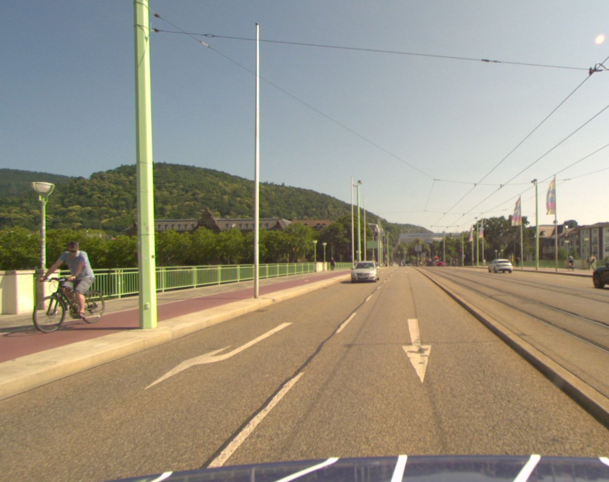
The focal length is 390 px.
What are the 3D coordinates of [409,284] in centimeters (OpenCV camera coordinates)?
(662, 267, 2360)

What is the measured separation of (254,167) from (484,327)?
9.94 meters

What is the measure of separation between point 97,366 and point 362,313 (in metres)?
6.81

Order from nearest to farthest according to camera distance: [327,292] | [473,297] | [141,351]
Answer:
[141,351], [473,297], [327,292]

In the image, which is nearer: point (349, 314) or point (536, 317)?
point (536, 317)

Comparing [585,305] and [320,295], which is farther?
[320,295]

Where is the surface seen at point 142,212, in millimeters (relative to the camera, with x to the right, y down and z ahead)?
(-3115, -560, 9136)

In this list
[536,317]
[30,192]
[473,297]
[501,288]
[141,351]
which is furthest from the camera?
[501,288]

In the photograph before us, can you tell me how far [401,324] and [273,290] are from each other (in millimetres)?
11055

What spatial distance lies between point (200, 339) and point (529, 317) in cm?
772

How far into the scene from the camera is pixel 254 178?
49.1 feet

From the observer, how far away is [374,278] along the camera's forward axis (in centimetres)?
2574

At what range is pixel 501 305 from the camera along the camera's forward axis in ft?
36.5

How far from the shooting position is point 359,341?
7859 millimetres

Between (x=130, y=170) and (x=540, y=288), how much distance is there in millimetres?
15969

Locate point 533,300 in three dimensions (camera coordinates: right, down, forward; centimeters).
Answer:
(782, 200, 1192)

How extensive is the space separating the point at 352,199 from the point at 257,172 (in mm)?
26369

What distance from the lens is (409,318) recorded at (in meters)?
10.4

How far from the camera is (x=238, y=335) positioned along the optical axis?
9.64m

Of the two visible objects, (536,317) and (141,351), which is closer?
(141,351)

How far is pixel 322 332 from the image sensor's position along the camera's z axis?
9.33m

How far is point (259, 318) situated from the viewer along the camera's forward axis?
12.2 meters

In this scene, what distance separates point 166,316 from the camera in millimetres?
11775
